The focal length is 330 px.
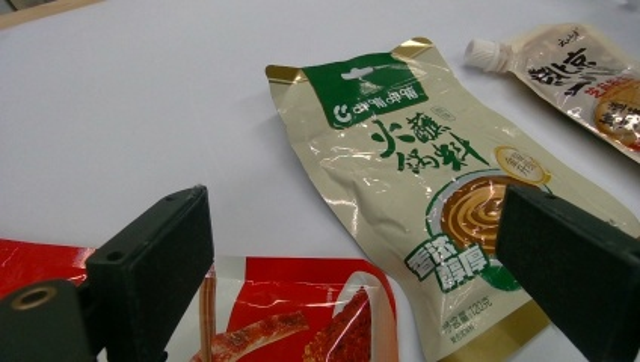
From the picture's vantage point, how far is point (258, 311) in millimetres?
125

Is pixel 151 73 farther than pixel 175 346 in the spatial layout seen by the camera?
Yes

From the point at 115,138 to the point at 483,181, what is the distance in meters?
0.21

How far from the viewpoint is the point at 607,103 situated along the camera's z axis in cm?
18.7

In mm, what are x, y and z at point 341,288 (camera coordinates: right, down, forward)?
(9, 43, 131)

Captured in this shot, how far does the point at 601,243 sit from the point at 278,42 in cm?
24.7

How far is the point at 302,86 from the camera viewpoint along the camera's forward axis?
196 millimetres

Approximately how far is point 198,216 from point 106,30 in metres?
0.28

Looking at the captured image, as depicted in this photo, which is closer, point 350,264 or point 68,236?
point 350,264

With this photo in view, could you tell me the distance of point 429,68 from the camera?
8.86 inches

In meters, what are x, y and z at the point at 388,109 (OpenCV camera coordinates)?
(0.042, -0.045, 0.204)

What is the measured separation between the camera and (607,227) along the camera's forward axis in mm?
69

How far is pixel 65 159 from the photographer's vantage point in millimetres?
195

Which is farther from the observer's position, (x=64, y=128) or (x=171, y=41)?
(x=171, y=41)

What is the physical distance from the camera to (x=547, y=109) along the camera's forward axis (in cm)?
20.7

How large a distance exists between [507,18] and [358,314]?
0.904 feet

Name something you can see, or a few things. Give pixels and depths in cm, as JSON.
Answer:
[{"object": "green pouch", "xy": [408, 187], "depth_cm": 15.8}, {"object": "red sachet", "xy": [302, 317], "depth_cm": 12.2}]

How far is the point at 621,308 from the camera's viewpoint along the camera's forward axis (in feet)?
0.19
